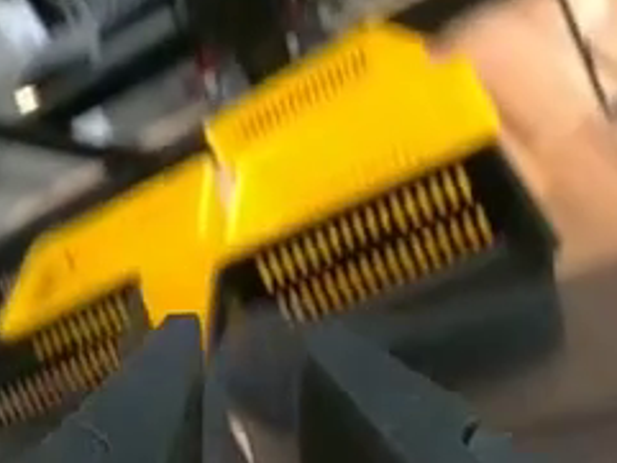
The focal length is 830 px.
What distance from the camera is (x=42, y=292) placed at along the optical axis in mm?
558

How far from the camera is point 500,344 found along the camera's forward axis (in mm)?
381

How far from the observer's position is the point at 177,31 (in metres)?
1.034

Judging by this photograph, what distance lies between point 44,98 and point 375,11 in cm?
50.4

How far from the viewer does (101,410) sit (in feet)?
0.244

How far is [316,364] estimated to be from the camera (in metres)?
0.097

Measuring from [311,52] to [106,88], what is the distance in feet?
1.348

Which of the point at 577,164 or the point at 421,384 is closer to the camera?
the point at 421,384

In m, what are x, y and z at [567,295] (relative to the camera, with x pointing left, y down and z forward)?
(-0.112, 0.028, 0.387)

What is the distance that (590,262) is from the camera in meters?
0.399

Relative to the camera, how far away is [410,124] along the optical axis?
520 mm

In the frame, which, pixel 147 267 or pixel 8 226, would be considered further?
pixel 8 226

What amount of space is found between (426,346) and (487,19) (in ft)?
1.297

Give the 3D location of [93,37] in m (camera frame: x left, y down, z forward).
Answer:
(0.310, -0.281, 1.161)

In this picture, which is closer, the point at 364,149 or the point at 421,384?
the point at 421,384

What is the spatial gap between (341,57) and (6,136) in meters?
0.336

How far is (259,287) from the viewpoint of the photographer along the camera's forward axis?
46.4 centimetres

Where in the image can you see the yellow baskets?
(352, 175)
